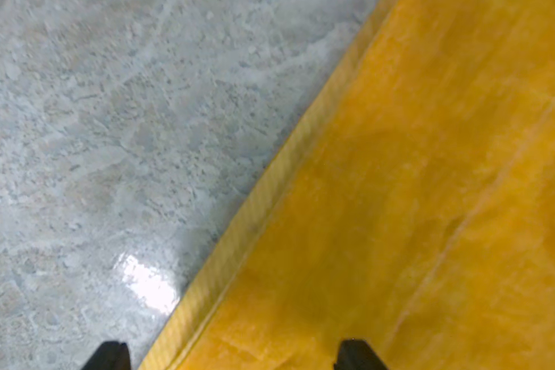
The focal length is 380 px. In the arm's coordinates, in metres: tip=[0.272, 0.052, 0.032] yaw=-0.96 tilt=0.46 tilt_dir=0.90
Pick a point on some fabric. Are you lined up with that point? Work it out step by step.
Fabric: pixel (524, 218)
Spot straight below the gripper: (244, 311)
Gap right in the image ≈ 0.076 m
Gap up in the image ≈ 0.030 m
Image right, in the arm's axes = (cos(yaw), sin(yaw)) = (cos(-0.96), sin(-0.96)) = (0.574, -0.819)
Image up, in the arm's axes = (-sin(yaw), cos(yaw)) = (0.819, 0.574)
Move = gap right × image right + gap up × image up = 0.076 × (0.574, -0.819) + 0.030 × (0.819, 0.574) = (0.068, -0.045) m
Target = tip + move = (0.272, 0.052) + (0.068, -0.045) = (0.340, 0.007) m
Length of the move = √(0.068² + (-0.045)²) = 0.082 m
Lined up (within 0.02 m)? 0.082 ≥ 0.02, so no
